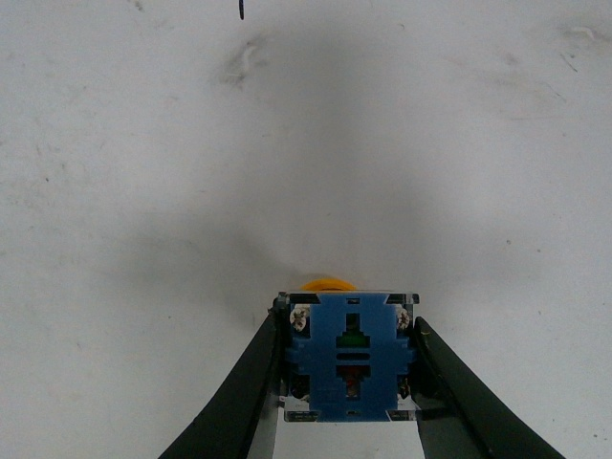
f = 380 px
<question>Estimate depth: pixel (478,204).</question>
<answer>Approximately 0.175 m.</answer>
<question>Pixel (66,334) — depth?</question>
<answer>0.159 m, roughly.</answer>
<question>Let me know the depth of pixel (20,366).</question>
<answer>0.156 m or so.</answer>
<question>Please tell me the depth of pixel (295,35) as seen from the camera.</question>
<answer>0.187 m from the camera.</answer>
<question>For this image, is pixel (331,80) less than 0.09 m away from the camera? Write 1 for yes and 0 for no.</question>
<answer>0</answer>
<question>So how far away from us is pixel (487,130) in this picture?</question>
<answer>Pixel (487,130) sits about 0.182 m away.</answer>
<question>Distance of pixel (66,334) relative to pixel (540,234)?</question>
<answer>They're about 0.213 m apart.</answer>
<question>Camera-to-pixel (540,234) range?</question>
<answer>0.173 m, roughly.</answer>
